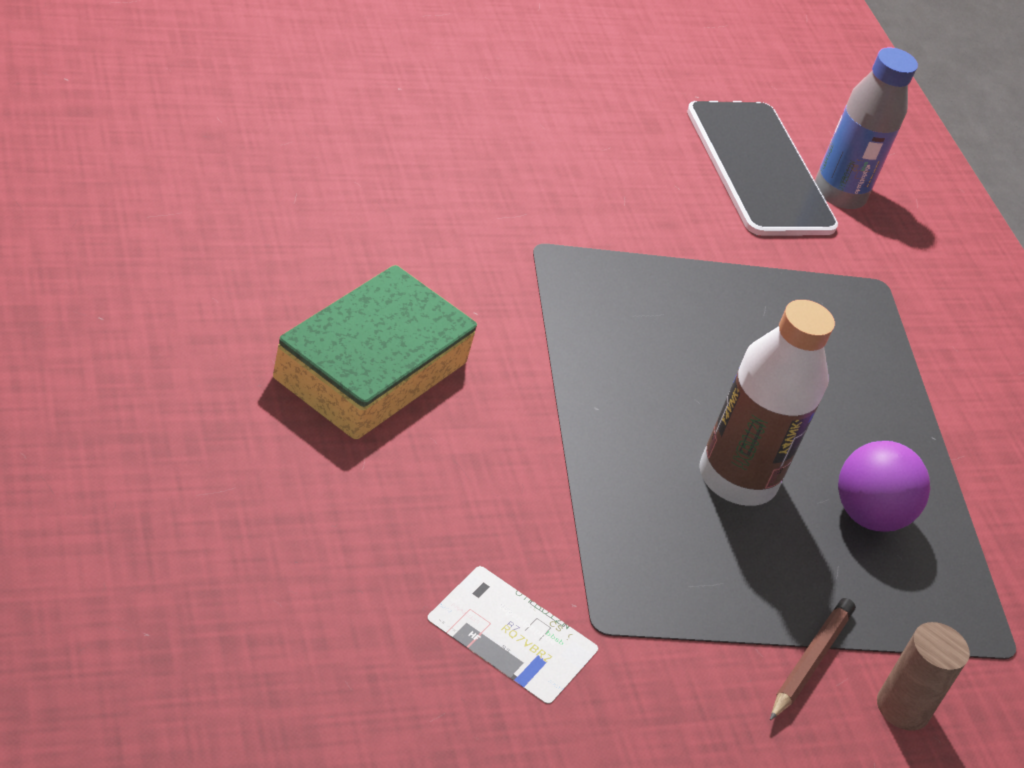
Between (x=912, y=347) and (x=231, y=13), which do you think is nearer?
(x=912, y=347)

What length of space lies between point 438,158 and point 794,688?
0.50 metres

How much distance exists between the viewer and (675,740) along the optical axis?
102.5cm

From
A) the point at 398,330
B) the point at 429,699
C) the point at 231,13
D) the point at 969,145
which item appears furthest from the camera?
the point at 969,145

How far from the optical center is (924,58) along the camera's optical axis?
2984mm

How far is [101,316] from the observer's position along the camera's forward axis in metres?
1.16

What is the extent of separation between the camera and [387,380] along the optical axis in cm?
112.5

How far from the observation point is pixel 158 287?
46.85 inches

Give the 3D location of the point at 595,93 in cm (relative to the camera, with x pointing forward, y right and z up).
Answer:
(145.4, 6.6, 22.8)

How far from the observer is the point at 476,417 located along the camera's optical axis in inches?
46.06

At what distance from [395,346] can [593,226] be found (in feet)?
0.80

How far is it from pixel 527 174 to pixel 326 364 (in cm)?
30.3

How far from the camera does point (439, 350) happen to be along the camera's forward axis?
115.4 cm

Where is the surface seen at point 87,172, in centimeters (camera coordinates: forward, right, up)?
(125.4, -28.7, 14.3)

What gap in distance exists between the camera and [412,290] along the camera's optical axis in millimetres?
1188

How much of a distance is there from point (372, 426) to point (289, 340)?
2.88 inches

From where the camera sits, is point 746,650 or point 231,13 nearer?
point 746,650
